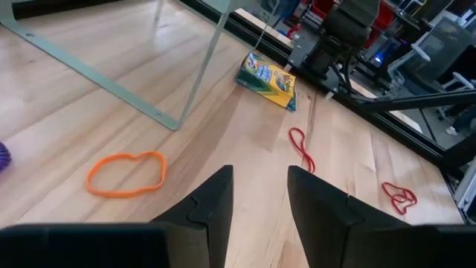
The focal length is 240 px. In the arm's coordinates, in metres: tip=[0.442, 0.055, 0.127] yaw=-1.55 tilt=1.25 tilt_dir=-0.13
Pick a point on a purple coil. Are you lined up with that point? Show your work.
Purple coil: at (5, 157)
Spot straight below the gripper: below the image
Gap right in the image ≈ -0.153 m
Gap up in the image ≈ 0.055 m
Image right, in the arm's axes = (cos(yaw), sin(yaw)) = (cos(-1.55), sin(-1.55)) = (0.021, -1.000)
Image up, in the arm's axes = (-sin(yaw), cos(yaw)) = (1.000, 0.021)
Move = gap right × image right + gap up × image up = -0.153 × (0.021, -1.000) + 0.055 × (1.000, 0.021) = (0.052, 0.154) m
Goal = tip + move = (0.442, 0.055) + (0.052, 0.154) = (0.494, 0.209) m
Distance to move = √(0.052² + 0.154²) = 0.163 m
Lined up (within 0.02 m)? 0.163 ≥ 0.02, so no
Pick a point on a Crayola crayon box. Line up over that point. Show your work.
Crayola crayon box: at (262, 77)
Spot straight below the gripper: below the image
Gap right in the image ≈ 0.064 m
Gap up in the image ≈ 0.298 m
Image right, in the arm's axes = (cos(yaw), sin(yaw)) = (cos(-1.55), sin(-1.55)) = (0.021, -1.000)
Image up, in the arm's axes = (-sin(yaw), cos(yaw)) = (1.000, 0.021)
Move = gap right × image right + gap up × image up = 0.064 × (0.021, -1.000) + 0.298 × (1.000, 0.021) = (0.299, -0.058) m
Goal = tip + move = (0.442, 0.055) + (0.299, -0.058) = (0.741, -0.003) m
Distance to move = √(0.299² + (-0.058)²) = 0.305 m
Lined up before the move (within 0.02 m)? 0.305 ≥ 0.02, so no
